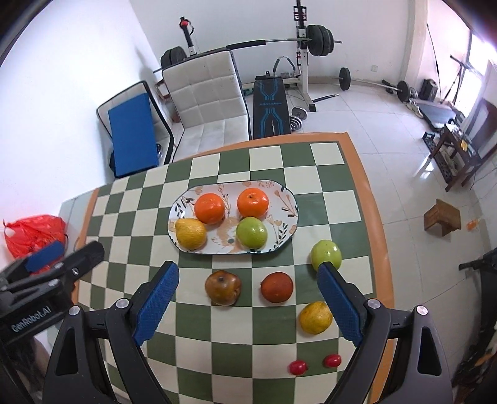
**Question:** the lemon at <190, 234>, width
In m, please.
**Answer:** The width across the lemon at <190, 234> works out to 0.061 metres.

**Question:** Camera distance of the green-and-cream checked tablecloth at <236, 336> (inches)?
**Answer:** From where the picture was taken, the green-and-cream checked tablecloth at <236, 336> is about 11.9 inches away.

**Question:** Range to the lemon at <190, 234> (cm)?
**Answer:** The lemon at <190, 234> lies at roughly 33.8 centimetres from the camera.

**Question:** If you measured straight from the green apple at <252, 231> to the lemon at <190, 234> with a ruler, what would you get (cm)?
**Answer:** As the crow flies, the green apple at <252, 231> to the lemon at <190, 234> is 11.2 centimetres.

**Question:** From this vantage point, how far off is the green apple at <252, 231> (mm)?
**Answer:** The green apple at <252, 231> is at a depth of 329 millimetres.

